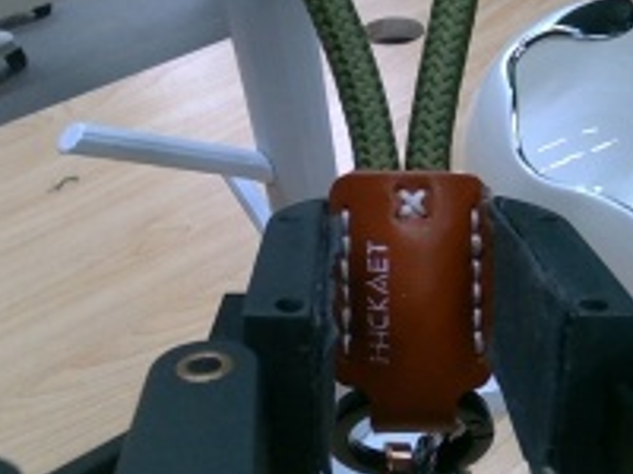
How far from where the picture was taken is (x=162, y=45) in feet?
6.298

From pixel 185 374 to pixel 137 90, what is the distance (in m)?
0.462

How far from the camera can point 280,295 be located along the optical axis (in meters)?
0.078

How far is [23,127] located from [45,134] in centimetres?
2.0

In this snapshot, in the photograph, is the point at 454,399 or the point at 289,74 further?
the point at 289,74

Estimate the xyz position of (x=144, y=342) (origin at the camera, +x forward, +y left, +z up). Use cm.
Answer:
(31.5, 7.7, -4.8)

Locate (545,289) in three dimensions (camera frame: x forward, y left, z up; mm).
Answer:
(79, -27, -6)

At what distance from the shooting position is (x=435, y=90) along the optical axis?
3.88 inches

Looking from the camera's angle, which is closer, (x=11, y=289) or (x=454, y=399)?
(x=454, y=399)

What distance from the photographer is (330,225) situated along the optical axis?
96 mm

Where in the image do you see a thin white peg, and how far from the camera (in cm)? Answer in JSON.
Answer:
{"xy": [166, 150], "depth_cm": 15.3}

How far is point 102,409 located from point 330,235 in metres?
0.226

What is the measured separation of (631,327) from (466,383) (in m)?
0.027

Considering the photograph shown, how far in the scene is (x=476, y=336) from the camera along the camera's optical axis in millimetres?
95

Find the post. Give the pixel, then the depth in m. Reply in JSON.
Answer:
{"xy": [276, 30], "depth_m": 0.148}

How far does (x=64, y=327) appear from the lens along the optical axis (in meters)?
0.326

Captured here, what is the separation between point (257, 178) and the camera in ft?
0.567

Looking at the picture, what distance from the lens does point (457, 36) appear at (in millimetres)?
99
